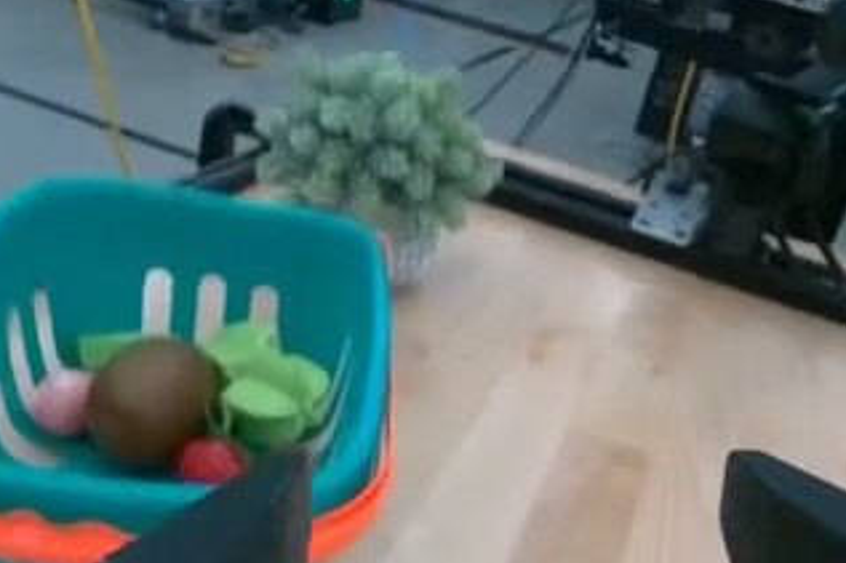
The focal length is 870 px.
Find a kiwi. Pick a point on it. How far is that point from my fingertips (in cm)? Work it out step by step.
Where the fingertips would meet: pixel (527, 498), depth ≈ 11.0 cm
Kiwi: pixel (158, 382), depth ≈ 36.3 cm
Ahead = object depth − fingertip depth = 36.3 − 11.0 = 25.3 cm
Right of the fingertips ≈ -13.2 cm
Down from the fingertips ≈ -0.4 cm
Distance = √(ahead² + right² + down²) = √(25.3² + (-13.2)² + (-0.4)²) = 28.5 cm
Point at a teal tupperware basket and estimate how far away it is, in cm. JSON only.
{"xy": [105, 254], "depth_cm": 41.9}
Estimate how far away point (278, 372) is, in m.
0.396
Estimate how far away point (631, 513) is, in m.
0.428
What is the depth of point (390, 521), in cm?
38.7
